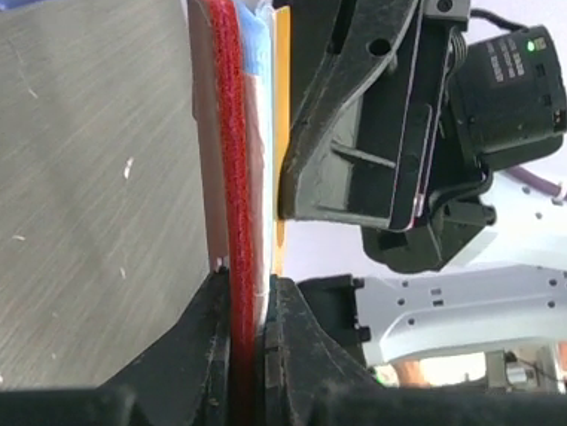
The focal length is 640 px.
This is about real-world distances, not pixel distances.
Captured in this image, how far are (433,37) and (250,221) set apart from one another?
18.6cm

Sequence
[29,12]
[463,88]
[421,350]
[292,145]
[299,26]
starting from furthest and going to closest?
[421,350], [29,12], [463,88], [299,26], [292,145]

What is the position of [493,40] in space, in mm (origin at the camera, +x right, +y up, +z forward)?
(104, 86, 323)

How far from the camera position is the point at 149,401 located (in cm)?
7.5

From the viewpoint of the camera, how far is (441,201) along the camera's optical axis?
14.37 inches

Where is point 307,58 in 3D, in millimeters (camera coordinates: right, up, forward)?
(8, 54, 227)

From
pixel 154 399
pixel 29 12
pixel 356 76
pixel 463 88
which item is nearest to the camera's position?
pixel 154 399

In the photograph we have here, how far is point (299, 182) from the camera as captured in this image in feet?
0.596

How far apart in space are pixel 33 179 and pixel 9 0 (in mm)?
103

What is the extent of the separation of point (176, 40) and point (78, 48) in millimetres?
241

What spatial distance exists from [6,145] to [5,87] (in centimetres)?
3.5

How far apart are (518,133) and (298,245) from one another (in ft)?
1.910

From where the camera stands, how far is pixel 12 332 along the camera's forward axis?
1.075 feet

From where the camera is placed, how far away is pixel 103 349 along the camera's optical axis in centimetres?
41.6

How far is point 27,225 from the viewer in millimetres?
356

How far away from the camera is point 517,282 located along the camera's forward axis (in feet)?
1.704

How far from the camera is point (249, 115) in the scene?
97mm

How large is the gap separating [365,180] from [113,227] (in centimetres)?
26.7

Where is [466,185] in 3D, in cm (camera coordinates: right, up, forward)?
(10.1, 1.5, 36.0)

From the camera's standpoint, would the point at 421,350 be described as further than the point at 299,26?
Yes

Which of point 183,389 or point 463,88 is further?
point 463,88

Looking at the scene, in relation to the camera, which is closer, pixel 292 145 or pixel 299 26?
pixel 292 145

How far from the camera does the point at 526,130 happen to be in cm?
32.2
